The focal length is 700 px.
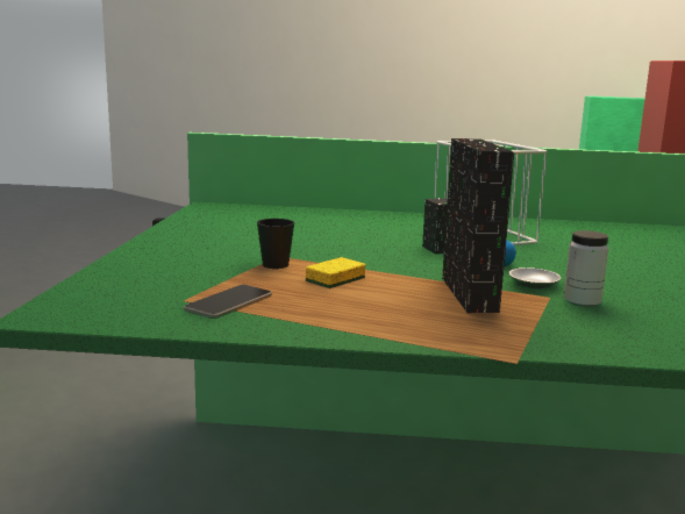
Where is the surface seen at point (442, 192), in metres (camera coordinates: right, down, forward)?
(0.279, -0.180, 1.937)

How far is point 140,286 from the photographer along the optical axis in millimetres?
1264

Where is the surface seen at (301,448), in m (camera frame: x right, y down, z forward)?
(-0.119, 0.562, 2.067)

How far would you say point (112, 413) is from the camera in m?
2.249

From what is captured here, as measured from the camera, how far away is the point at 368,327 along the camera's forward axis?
1.095m

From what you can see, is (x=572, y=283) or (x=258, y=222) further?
(x=258, y=222)

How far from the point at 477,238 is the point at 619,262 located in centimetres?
53.8

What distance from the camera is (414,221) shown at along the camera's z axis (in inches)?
72.71

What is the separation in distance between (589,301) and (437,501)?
85.4 centimetres

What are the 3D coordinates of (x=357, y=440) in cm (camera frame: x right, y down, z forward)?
(4.6, 55.3, 211.6)

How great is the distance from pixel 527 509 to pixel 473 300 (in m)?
0.897

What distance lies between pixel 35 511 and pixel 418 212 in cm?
124.3

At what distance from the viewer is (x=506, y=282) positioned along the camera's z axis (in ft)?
4.417

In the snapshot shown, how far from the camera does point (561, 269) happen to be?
144.3 cm

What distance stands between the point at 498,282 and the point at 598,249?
188mm

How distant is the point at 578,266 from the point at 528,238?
18.58 inches

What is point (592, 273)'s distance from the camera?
1192 mm

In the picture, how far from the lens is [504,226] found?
1.132 metres

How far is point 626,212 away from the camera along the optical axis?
189.8cm
